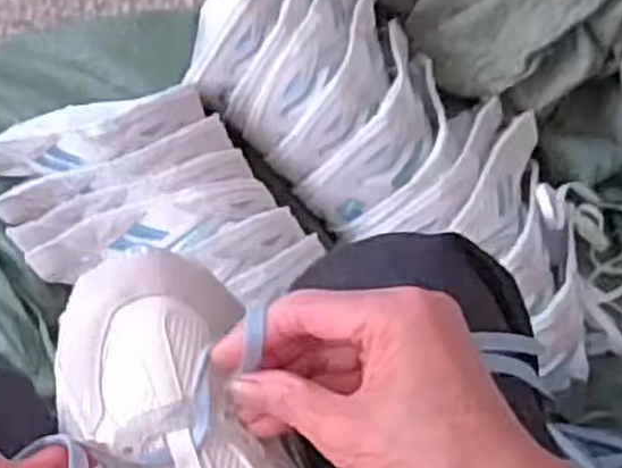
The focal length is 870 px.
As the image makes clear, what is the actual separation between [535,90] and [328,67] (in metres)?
0.222

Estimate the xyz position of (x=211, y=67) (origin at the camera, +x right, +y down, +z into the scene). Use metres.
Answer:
(-0.093, -0.151, 0.814)

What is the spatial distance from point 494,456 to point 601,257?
2.006 feet

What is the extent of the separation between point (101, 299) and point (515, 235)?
1.522ft

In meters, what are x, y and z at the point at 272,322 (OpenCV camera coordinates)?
(-0.016, 0.037, 0.364)

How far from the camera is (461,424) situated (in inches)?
12.75

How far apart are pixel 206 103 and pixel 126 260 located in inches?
17.38

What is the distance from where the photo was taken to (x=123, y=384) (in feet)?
1.270

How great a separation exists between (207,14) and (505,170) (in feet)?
1.183

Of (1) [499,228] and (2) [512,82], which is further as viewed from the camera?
(2) [512,82]

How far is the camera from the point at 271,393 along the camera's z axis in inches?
14.36

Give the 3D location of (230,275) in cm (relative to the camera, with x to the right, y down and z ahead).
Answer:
(-6.6, 3.4, 71.1)

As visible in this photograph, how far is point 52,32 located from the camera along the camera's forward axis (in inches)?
35.17

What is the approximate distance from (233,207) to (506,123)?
0.294 m

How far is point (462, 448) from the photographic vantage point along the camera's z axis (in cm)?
32.0

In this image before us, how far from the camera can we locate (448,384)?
13.01 inches

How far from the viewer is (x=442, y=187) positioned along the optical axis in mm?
764

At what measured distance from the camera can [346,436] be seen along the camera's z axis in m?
0.336

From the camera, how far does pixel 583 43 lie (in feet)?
2.860
